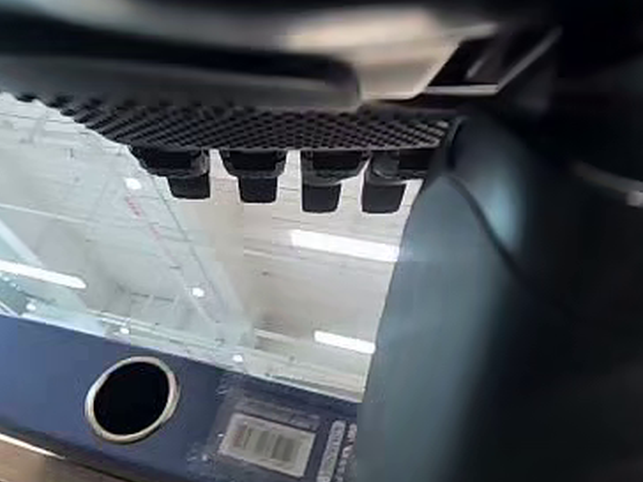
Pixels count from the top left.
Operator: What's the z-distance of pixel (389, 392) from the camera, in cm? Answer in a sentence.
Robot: It's about 6.2 centimetres away.
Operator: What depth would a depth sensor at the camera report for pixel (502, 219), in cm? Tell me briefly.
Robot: 4.8 centimetres from the camera.
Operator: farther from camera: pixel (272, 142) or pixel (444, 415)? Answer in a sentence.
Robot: It's pixel (272, 142).
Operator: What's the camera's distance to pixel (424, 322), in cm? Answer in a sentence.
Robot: Pixel (424, 322) sits about 5.6 centimetres away.
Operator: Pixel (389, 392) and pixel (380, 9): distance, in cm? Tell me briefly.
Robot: 4.1 centimetres or so.
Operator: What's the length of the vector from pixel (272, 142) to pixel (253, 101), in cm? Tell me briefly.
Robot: ~2.3 centimetres
